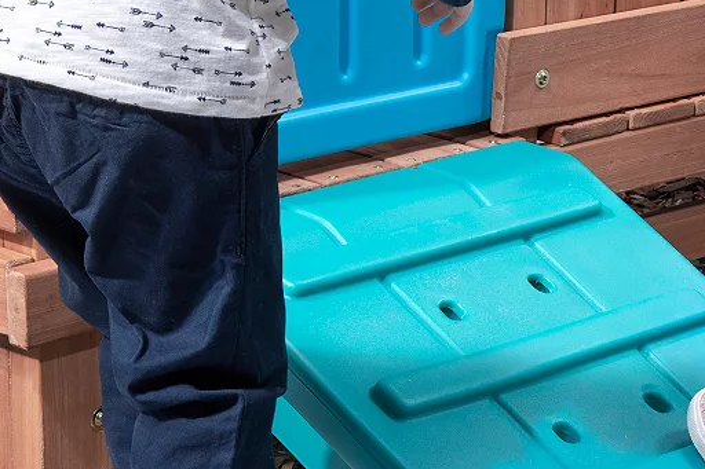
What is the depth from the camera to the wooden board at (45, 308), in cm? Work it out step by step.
Edges: (45, 259), (44, 345)
True size across the view ≈ 6.4 cm
Size in the image = √((45 − 44)² + (345 − 259)²) = 86 px
Focal length ≈ 3100 px
Distance = focal length × true size / size in the image = 3100 × 6.4 / 86 = 230.7 cm
